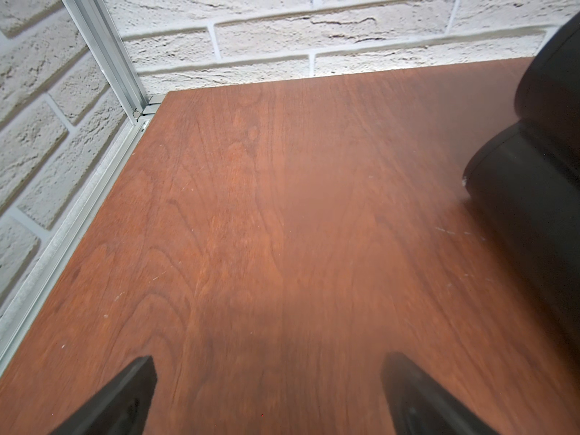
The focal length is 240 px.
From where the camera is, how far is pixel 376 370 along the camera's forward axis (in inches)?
5.57

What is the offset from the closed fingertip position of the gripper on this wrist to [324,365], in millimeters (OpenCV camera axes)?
(28, 29, 50)

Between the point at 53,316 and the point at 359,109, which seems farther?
the point at 359,109

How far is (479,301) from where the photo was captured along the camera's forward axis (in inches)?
6.40

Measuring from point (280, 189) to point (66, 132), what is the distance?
282 mm

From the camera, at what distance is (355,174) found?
238 mm

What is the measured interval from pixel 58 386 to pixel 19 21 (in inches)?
13.23

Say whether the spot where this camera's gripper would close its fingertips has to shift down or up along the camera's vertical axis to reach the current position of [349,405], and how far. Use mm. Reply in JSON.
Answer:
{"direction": "down", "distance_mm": 42}

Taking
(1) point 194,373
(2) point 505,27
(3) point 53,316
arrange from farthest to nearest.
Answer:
1. (2) point 505,27
2. (3) point 53,316
3. (1) point 194,373

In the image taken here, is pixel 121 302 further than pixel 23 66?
No

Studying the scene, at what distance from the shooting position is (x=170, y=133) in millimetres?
309

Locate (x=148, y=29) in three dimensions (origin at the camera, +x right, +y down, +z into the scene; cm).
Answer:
(-21.3, -26.3, 35.4)

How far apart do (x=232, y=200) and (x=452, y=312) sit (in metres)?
0.186

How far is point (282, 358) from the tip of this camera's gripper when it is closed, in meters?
0.060

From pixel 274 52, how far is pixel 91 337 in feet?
1.318

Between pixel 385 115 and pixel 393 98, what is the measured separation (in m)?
0.038

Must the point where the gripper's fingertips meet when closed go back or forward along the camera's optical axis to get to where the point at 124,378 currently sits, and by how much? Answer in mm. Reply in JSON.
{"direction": "back", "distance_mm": 21}

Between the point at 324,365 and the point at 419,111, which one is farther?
the point at 419,111

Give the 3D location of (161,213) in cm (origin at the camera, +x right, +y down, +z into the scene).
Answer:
(-12.5, -0.4, 22.6)

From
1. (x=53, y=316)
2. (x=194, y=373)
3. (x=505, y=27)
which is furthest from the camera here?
(x=505, y=27)

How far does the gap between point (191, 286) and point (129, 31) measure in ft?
1.299

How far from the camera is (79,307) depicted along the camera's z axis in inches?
6.83

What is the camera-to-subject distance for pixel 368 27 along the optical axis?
35.9 cm

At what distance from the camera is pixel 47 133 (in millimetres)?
260

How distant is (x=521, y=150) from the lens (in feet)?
0.509

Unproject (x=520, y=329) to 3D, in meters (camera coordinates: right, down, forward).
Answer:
(0.134, 0.062, 0.152)

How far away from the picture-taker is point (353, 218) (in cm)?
20.7
